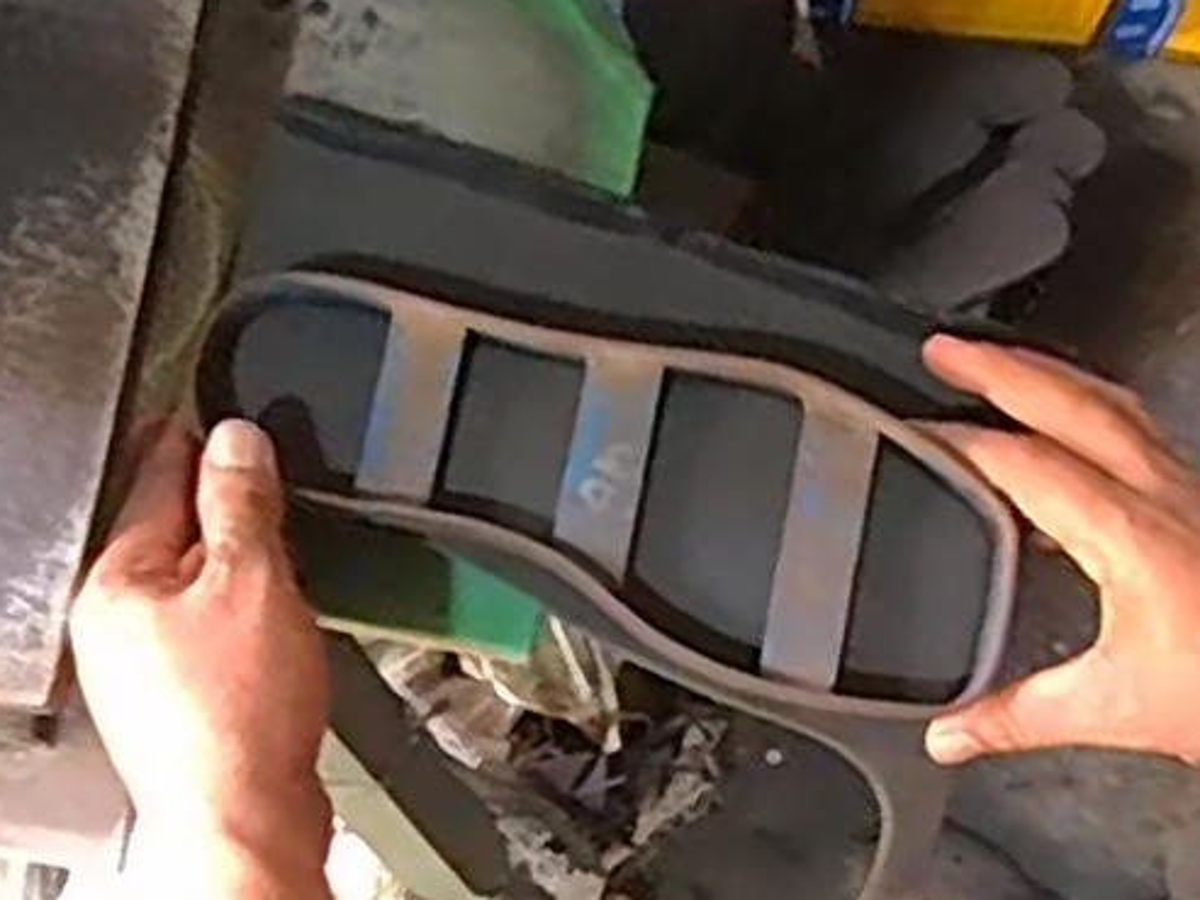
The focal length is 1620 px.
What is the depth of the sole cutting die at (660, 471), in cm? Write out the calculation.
Edges: (239, 294), (1008, 663)
Physical size ≈ 26.4 cm
Size in the image = √((1008 − 239)² + (663 − 294)²) = 853 px
Depth = focal length × physical size ÷ size in the image = 1620 × 26.4 ÷ 853 = 50.1 cm
